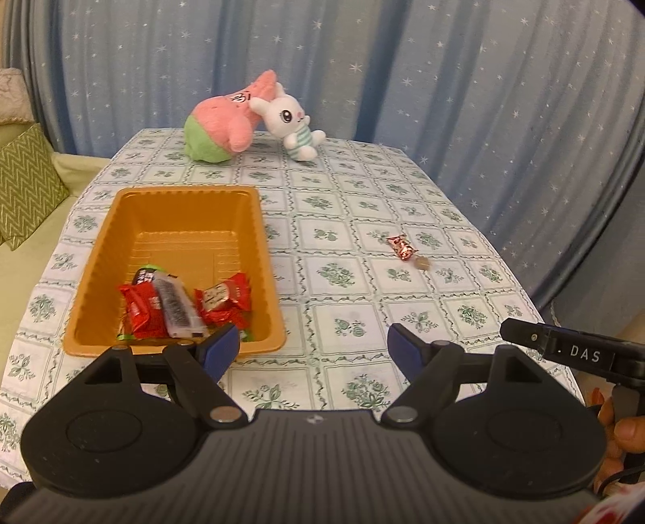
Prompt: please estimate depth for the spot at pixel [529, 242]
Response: About 110.4 cm.

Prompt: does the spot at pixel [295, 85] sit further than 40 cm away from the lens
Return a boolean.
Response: True

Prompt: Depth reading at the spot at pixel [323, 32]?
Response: It's roughly 70.6 cm from the lens.

